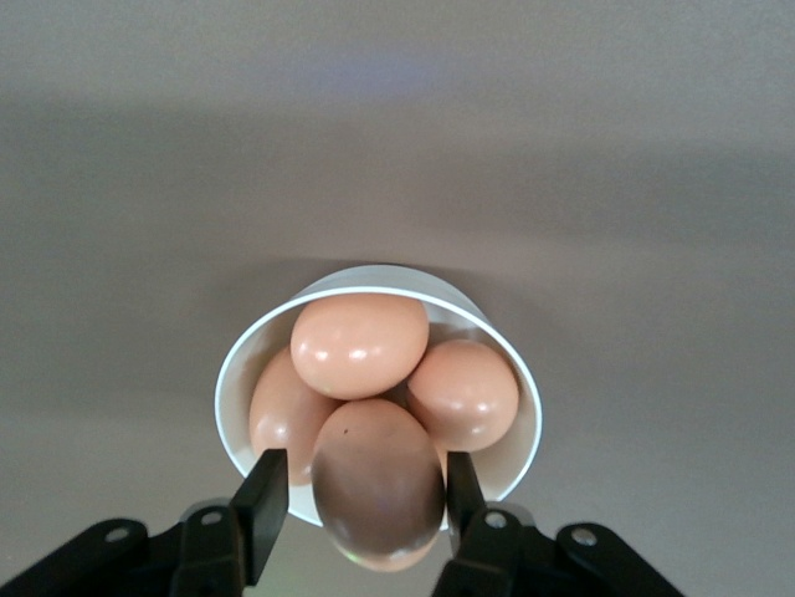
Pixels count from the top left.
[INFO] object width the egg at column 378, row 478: 40 mm
